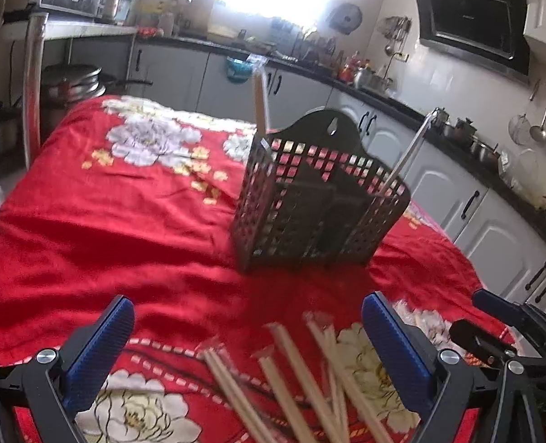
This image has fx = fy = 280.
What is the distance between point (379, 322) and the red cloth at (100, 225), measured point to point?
25.6cm
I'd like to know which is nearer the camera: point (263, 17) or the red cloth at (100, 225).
The red cloth at (100, 225)
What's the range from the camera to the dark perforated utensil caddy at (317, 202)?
25.2cm
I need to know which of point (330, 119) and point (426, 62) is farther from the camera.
Point (426, 62)
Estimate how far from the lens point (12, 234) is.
18.4cm
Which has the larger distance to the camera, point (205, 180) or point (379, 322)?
Point (205, 180)
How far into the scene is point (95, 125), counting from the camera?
39.3cm
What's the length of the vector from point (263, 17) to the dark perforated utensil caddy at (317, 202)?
211.0cm
